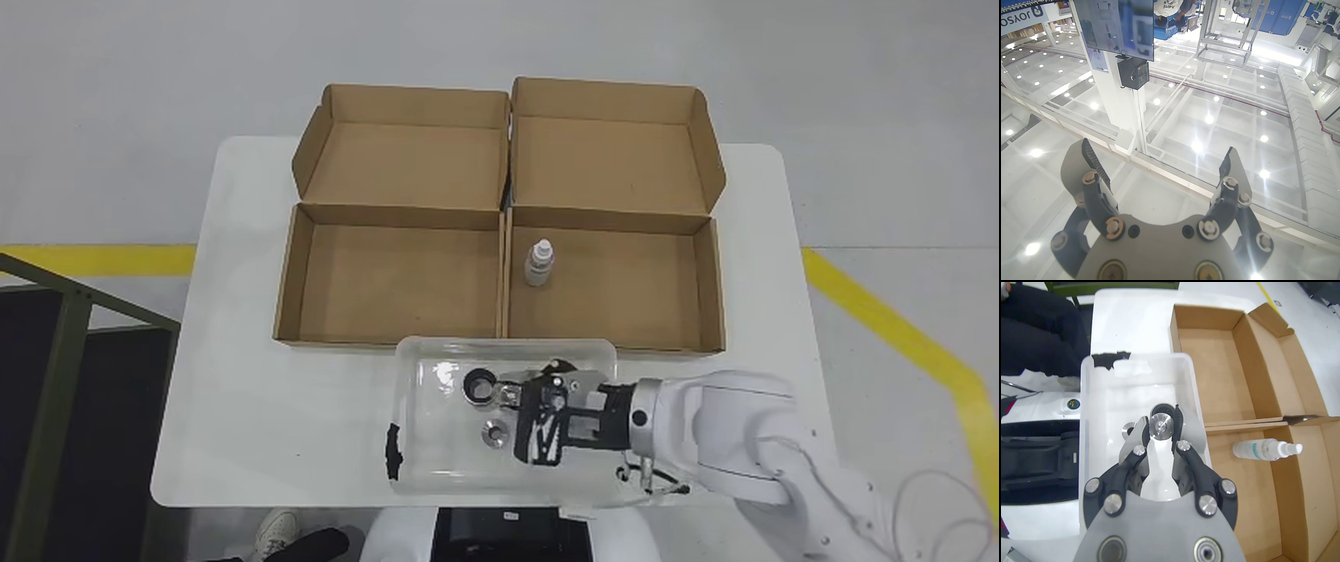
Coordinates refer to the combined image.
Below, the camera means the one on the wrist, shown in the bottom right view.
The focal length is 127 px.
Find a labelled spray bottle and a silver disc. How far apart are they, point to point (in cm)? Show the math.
Labelled spray bottle: at (1262, 449), depth ≈ 21.9 cm
Silver disc: at (1160, 427), depth ≈ 12.4 cm
Difference across the image ≈ 18.5 cm
Depth difference = 21.9 - 12.4 = 9.5 cm
Straight-line distance = sqrt(difference across the image^2 + depth difference^2) = sqrt(18.5^2 + 9.5^2) = 20.8 cm
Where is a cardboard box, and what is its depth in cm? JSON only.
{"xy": [1292, 494], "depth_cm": 25.1}
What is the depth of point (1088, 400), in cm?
21.1
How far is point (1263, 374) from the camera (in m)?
0.30
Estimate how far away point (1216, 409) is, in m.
0.32
